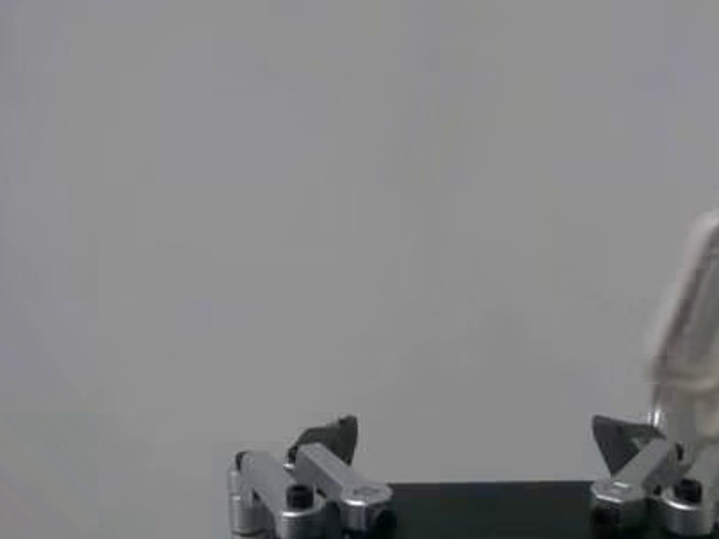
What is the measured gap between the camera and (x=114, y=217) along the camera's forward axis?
62.5 cm

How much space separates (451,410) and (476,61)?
341 millimetres

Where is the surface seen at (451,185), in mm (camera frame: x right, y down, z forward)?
(91, -81, 566)

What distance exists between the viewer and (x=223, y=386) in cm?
61.3

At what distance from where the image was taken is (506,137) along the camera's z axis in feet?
1.820

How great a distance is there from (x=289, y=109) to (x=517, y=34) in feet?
0.759

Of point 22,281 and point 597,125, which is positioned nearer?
point 597,125

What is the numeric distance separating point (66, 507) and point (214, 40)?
50.2 centimetres

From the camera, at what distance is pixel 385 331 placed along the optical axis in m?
0.583

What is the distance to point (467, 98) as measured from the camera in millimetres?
560

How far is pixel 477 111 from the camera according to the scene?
0.559m

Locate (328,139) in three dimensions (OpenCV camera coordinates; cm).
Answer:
(-2.8, -12.6, 58.5)

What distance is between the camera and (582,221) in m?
0.544

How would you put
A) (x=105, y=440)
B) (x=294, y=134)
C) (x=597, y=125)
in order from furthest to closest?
(x=105, y=440) > (x=294, y=134) > (x=597, y=125)

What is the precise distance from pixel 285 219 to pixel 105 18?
10.27 inches

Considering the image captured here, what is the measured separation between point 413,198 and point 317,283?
0.127m

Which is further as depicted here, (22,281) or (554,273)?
(22,281)

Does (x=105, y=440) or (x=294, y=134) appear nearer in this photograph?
(x=294, y=134)

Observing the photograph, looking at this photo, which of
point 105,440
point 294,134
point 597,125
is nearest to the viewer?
point 597,125

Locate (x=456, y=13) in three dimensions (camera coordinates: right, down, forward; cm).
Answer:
(9.4, -24.5, 55.8)

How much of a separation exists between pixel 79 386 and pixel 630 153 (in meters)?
0.601

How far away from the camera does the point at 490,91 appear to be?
556 millimetres

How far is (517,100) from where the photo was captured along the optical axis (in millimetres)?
552
